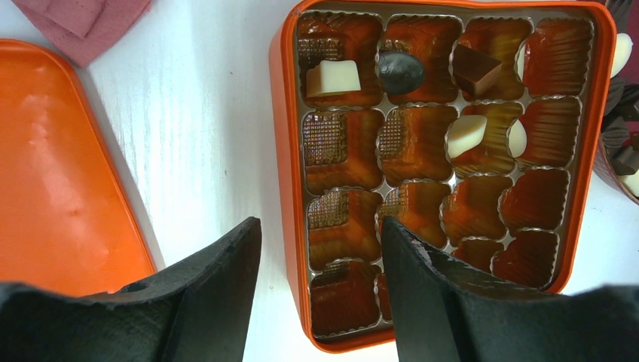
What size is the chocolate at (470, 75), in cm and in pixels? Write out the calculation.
Actual size ≈ 2.2 cm
Edge pixels: (465, 90), (480, 53)
Apparent size = √((480 - 465)² + (90 - 53)²) = 40 px
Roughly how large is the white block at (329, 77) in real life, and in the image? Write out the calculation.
Actual size ≈ 2.6 cm
Edge pixels: (306, 79), (357, 76)
Apparent size = √((357 - 306)² + (79 - 76)²) = 51 px
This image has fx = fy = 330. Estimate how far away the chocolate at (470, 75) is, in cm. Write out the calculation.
Depth = focal length · actual size / apparent size = 330 · 2.2 / 40 = 18.2 cm
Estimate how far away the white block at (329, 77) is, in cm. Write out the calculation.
Depth = focal length · actual size / apparent size = 330 · 2.6 / 51 = 16.8 cm
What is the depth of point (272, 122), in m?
0.197
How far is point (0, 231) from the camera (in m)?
0.170
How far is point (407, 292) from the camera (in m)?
0.102
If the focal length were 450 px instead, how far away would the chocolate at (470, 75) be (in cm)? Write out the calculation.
Depth = focal length · actual size / apparent size = 450 · 2.2 / 40 = 24.8 cm
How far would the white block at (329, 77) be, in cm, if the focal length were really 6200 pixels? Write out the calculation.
Depth = focal length · actual size / apparent size = 6200 · 2.6 / 51 = 316.1 cm
